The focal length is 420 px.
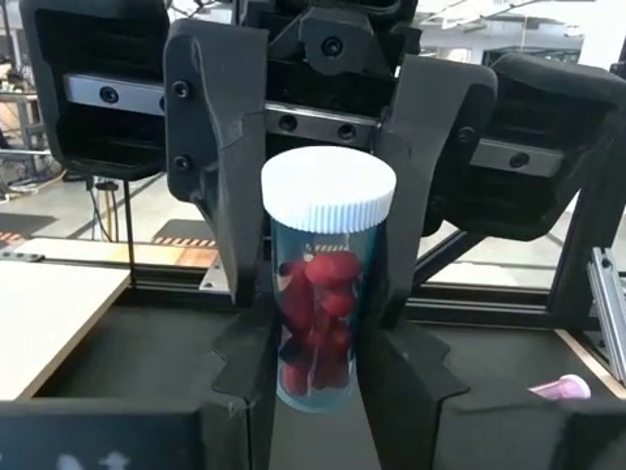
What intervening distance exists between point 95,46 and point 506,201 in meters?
0.16

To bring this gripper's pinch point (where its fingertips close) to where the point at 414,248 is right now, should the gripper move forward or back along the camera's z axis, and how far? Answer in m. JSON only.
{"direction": "back", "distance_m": 0.020}

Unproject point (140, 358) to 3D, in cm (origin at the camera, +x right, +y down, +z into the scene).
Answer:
(-17.1, 12.2, 40.2)

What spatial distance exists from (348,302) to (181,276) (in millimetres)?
488

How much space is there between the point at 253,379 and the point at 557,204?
13.8 centimetres

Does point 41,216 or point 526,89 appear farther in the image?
point 41,216

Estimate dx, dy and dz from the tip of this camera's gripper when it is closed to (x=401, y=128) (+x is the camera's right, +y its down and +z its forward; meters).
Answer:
(0.023, -0.049, 0.007)

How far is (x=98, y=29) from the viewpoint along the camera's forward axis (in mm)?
129

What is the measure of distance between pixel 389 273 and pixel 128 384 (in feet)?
1.18

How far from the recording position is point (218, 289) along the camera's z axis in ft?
1.65

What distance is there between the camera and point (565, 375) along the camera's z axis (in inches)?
17.30

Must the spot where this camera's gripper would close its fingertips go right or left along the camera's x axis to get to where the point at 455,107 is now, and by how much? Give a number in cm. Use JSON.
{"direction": "right", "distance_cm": 3.8}

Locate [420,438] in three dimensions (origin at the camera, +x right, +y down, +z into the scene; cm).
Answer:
(1.7, 3.2, 6.7)

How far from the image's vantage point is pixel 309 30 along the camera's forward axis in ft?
0.43

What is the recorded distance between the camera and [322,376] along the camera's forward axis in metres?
0.10

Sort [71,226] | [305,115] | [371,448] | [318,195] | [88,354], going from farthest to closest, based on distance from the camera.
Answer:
[71,226], [88,354], [371,448], [305,115], [318,195]

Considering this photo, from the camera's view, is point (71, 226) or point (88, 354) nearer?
point (88, 354)

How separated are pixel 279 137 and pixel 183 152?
31 millimetres

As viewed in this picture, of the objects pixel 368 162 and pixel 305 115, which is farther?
pixel 305 115

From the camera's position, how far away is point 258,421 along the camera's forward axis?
0.07 m

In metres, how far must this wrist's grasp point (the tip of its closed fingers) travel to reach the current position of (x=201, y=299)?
0.42

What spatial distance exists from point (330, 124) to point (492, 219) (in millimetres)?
75

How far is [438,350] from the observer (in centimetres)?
7.6

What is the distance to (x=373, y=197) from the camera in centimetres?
7.5

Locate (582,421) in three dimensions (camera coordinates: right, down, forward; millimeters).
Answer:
(23, 16, 37)

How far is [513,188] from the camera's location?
0.16 meters

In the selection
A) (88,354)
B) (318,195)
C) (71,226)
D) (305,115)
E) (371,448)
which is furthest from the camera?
(71,226)
